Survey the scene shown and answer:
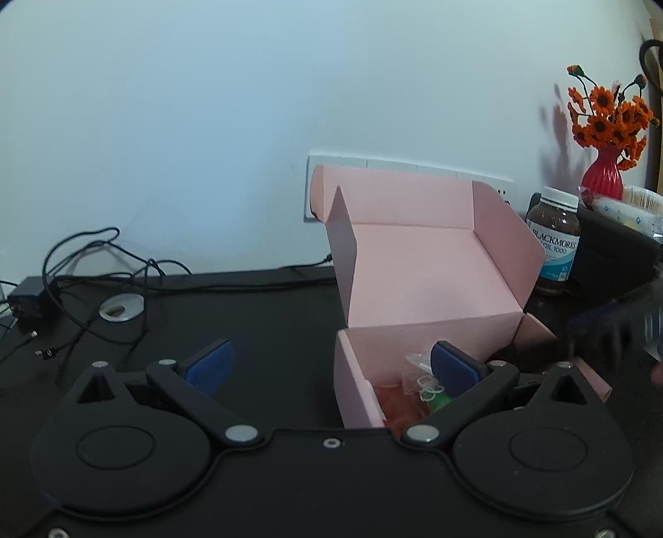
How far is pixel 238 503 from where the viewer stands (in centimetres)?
4.0

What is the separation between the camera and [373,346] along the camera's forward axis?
211mm

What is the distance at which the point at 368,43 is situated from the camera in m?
0.360

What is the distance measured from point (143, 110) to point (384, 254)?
348mm

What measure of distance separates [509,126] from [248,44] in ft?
1.599

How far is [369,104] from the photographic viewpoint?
0.398m

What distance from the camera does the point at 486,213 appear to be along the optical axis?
28.8 centimetres

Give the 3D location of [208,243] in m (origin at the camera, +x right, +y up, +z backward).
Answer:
(-0.169, 0.035, -0.400)

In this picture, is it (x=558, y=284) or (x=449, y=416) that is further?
(x=558, y=284)

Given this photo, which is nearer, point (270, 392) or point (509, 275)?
point (270, 392)

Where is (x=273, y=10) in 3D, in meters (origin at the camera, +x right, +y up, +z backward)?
(-0.078, 0.352, -0.304)

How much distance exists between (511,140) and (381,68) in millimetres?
306

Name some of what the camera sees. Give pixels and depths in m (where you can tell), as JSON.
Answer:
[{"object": "adapter", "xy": [32, 301]}, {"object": "brown supplement bottle", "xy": [555, 240], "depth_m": 0.370}, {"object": "open pink cardboard box", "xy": [431, 286], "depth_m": 0.240}]

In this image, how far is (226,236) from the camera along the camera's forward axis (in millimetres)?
406

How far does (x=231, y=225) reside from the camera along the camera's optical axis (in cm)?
40.3

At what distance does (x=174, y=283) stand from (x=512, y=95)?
66.9 centimetres

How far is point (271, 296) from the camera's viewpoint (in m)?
0.358
